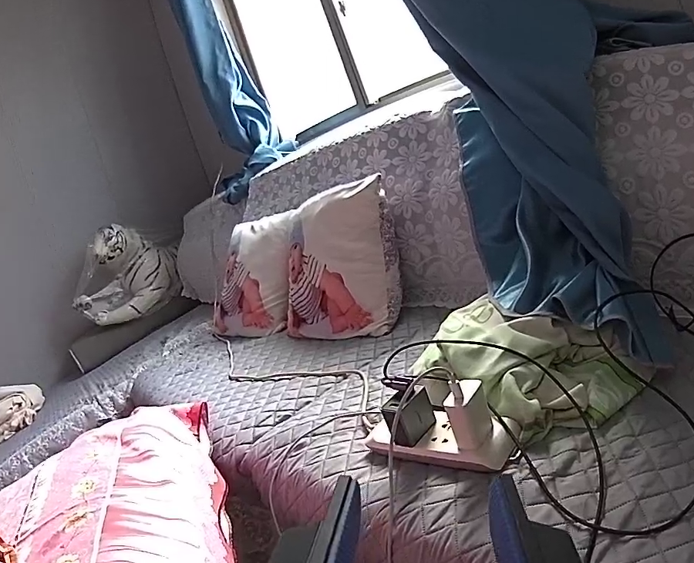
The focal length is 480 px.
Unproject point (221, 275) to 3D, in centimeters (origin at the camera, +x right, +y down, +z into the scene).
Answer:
(-55.6, -4.0, 206.0)

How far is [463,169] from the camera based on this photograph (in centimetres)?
87.4

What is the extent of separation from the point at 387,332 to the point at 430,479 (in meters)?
0.556

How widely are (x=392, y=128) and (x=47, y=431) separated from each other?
151.9 cm

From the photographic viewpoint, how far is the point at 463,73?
0.859 metres

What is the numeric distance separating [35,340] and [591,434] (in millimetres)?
2600

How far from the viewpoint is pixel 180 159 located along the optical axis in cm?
270.1

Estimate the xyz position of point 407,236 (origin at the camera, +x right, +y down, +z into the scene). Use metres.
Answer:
(0.144, -0.109, 1.142)

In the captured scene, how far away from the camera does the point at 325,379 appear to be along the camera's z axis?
3.019 feet

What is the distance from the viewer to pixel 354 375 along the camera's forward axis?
0.891 meters

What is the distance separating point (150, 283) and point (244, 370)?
1.445 metres

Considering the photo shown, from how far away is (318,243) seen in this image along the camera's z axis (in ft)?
3.865

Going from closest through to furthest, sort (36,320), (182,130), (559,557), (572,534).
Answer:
(559,557)
(572,534)
(36,320)
(182,130)

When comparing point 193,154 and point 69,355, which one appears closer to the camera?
point 69,355

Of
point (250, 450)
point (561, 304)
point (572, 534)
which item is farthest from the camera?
point (250, 450)

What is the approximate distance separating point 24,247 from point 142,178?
2.590ft

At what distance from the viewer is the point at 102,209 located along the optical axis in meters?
2.420

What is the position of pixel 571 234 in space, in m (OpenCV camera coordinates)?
(0.349, -0.085, 0.692)

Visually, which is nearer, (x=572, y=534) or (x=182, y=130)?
(x=572, y=534)

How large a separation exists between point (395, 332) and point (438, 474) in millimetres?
543

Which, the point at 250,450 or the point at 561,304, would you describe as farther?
the point at 250,450

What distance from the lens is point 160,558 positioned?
39.6 cm

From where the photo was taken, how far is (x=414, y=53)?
1608 millimetres
